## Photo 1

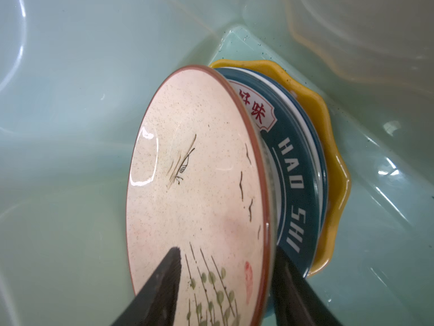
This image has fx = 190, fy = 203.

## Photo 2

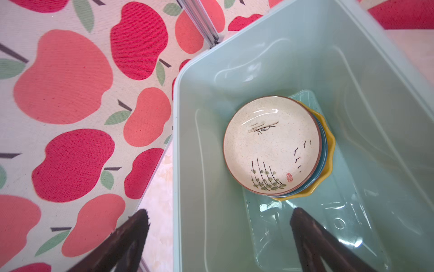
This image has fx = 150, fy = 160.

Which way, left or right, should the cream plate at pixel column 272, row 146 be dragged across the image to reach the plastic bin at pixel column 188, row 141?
left
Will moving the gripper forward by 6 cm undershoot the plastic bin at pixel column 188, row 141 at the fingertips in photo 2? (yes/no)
Yes.
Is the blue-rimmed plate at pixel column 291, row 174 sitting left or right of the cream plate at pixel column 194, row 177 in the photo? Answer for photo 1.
right
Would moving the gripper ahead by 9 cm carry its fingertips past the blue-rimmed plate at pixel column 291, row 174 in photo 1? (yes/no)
Yes.
